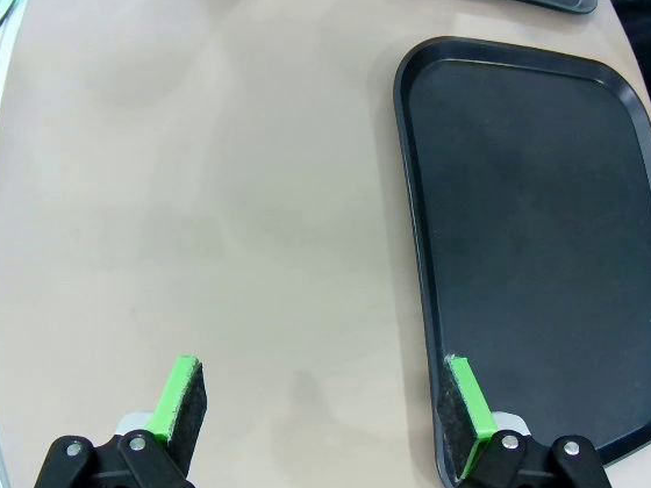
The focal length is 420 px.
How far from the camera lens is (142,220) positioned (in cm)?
24.9

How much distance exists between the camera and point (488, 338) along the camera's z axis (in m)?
0.261

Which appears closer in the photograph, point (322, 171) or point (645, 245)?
point (322, 171)

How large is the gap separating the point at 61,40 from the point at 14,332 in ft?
0.742

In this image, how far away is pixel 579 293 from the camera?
0.276m

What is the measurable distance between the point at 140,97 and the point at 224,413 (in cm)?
21.8

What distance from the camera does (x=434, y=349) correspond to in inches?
9.81

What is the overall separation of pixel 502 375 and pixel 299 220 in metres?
0.172

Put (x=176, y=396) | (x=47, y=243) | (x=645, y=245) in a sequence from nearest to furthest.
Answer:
(x=176, y=396)
(x=47, y=243)
(x=645, y=245)

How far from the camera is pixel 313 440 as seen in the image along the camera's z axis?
0.792 feet

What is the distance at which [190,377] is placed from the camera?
0.416 ft

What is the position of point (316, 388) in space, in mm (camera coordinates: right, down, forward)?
(-5, 88, 247)

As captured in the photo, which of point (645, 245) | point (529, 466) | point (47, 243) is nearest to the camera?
point (529, 466)

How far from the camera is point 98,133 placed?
254 mm

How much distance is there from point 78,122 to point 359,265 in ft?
0.720

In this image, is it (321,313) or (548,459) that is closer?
(548,459)

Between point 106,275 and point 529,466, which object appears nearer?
point 529,466

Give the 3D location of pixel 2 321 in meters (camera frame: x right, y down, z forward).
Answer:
(-0.223, 0.053, 0.226)

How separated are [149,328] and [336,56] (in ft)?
0.736

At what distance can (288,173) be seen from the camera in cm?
26.5

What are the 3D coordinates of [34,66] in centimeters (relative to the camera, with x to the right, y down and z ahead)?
(-22.9, -14.1, 25.4)

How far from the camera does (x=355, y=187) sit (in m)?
0.269

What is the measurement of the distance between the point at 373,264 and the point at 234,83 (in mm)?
155
